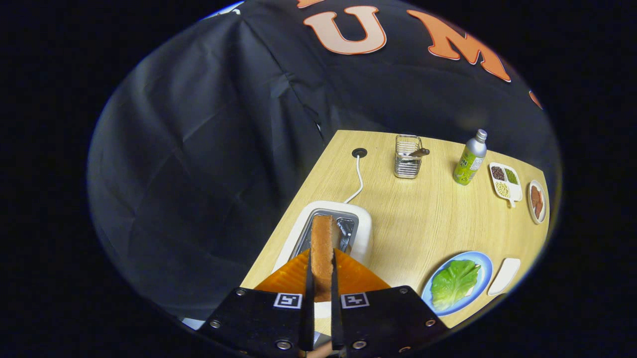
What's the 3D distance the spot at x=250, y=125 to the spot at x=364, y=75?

58.0 centimeters

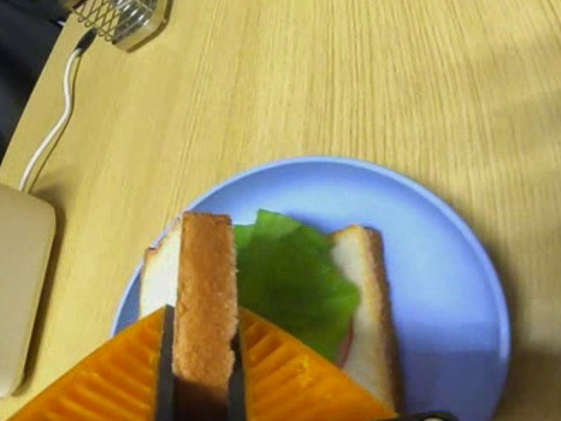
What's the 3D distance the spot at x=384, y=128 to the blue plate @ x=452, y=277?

10.1 centimeters

